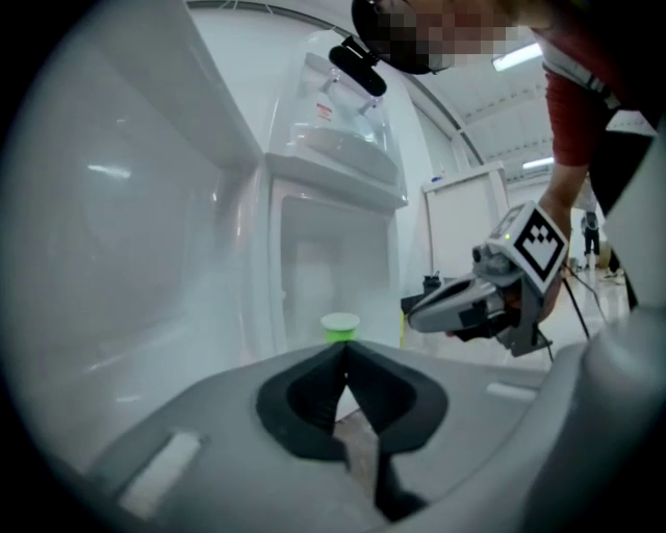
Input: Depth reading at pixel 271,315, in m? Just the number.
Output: 0.184
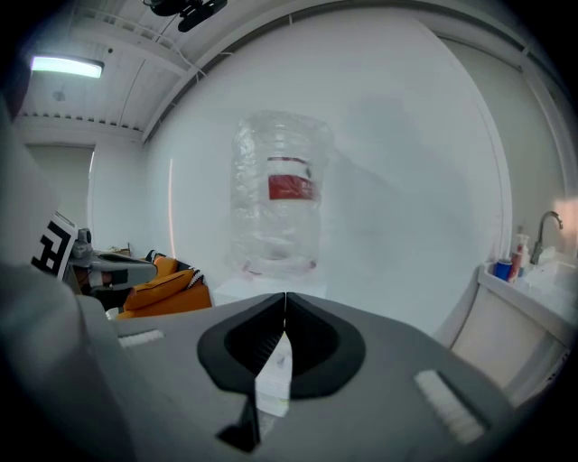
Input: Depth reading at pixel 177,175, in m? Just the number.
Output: 0.909
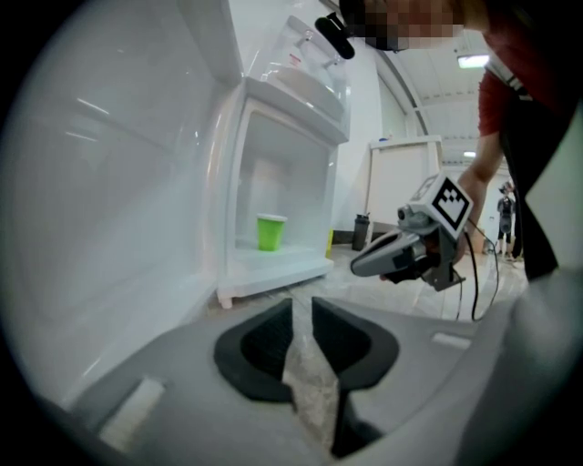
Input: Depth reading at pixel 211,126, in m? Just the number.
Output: 0.144
